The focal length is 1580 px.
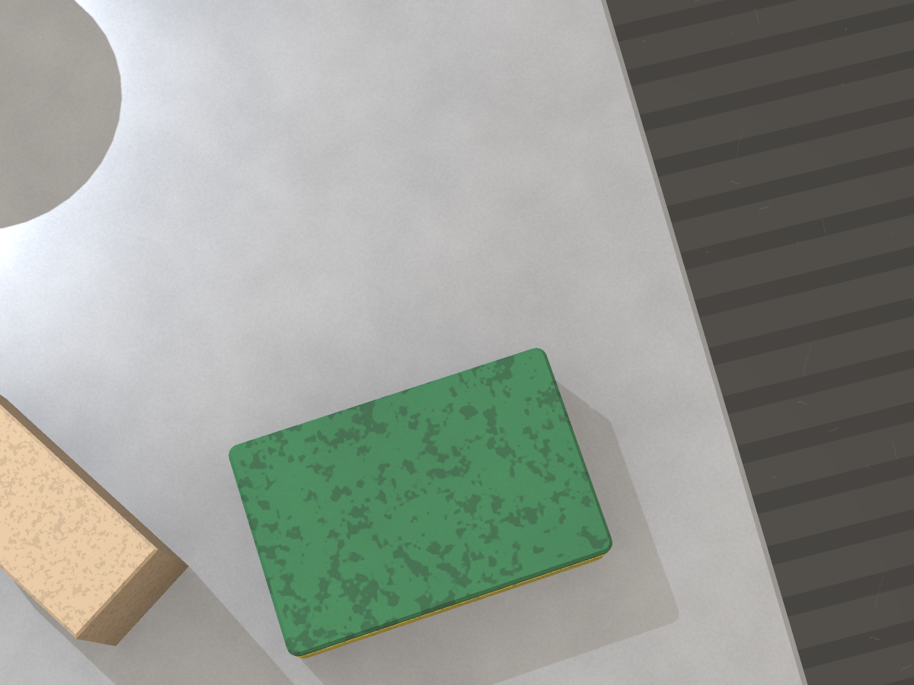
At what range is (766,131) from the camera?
1.397 m

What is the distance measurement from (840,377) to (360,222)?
924 mm

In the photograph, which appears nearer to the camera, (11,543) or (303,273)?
(11,543)

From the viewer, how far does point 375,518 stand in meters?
0.452

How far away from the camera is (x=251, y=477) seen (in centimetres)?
45.4

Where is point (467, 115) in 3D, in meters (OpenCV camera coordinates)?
(0.003, -0.073, 0.506)

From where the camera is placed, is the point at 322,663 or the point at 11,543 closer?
the point at 11,543

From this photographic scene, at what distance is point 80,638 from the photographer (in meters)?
0.421

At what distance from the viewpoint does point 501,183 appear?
501 mm

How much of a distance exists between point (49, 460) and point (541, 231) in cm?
16.8

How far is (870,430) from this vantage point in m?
1.337

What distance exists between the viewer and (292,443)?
0.457 metres

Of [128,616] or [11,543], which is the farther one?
[128,616]

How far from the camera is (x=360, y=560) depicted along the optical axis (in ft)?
1.473

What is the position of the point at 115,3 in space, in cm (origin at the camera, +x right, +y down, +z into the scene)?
(-11.1, -11.1, 51.4)

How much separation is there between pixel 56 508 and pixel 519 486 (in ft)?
0.424

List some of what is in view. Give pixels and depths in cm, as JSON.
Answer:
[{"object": "sponge", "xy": [419, 503], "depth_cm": 45.3}]

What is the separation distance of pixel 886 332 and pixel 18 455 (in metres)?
1.050
